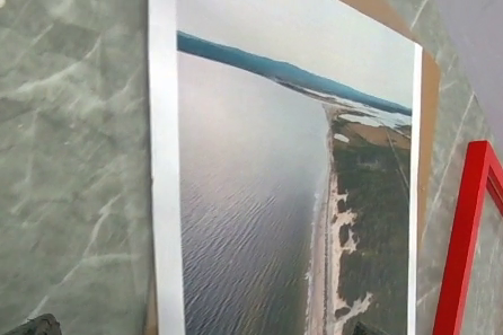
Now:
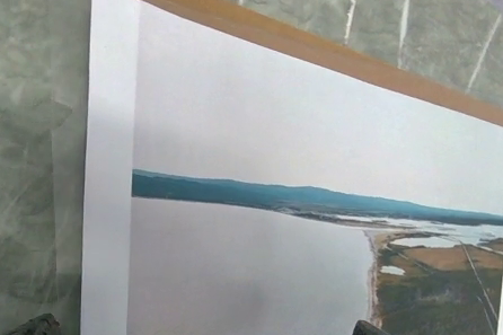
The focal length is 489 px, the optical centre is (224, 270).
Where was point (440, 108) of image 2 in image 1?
[394, 32]
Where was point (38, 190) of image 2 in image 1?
out of view
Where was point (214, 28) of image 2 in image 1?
out of view
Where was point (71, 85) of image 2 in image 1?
out of view
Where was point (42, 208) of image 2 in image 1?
out of view
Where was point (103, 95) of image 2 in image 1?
out of view
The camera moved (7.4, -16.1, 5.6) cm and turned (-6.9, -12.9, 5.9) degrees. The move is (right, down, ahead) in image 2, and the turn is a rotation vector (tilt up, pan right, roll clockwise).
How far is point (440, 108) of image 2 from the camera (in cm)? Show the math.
Match in image 1: (394, 32)
Lens distortion: small
Without the rotation = (394, 32) rotated by (6.9, 12.9, -5.9) degrees = (515, -105)
Shift in y = -105 − 108 = -213 px
Pixels from centre = -105 − 270 = -375 px
Depth = (focal length × move down − pixels from centre × move ahead) / shift = (489 × (-16.1) − (-375) × 5.6) / (-213) = (-7872.9 − (-2100)) / (-213) = -5772.9 / (-213) = 27.1 cm
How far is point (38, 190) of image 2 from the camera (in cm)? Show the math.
Match in image 1: out of view, so can't triangulate
Estimated depth ≈ 15.5 cm
